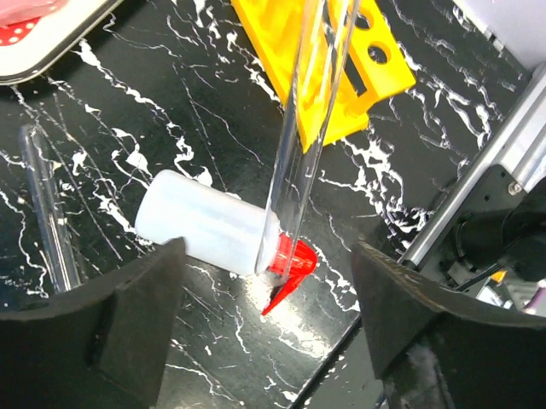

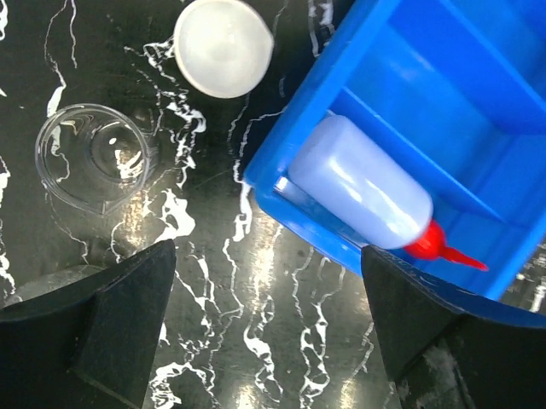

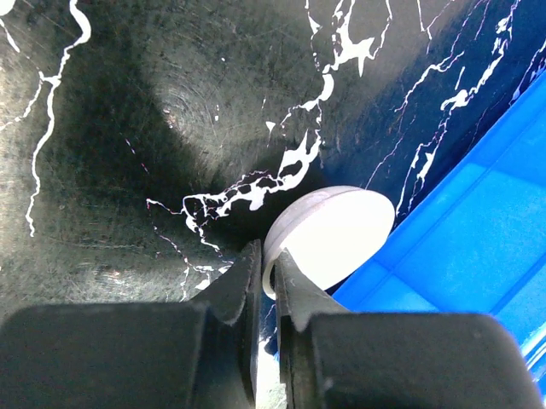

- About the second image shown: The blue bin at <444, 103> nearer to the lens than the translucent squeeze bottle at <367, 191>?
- no
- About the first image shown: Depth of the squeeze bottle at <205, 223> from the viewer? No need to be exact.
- 26 cm
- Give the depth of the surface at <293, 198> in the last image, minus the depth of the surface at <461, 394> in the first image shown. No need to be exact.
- 8 cm
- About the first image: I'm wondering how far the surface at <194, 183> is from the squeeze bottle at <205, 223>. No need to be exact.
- 3 cm
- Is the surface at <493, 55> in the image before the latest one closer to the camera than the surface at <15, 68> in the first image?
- yes
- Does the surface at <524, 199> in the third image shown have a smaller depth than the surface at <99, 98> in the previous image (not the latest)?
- yes
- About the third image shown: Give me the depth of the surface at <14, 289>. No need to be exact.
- 11 cm
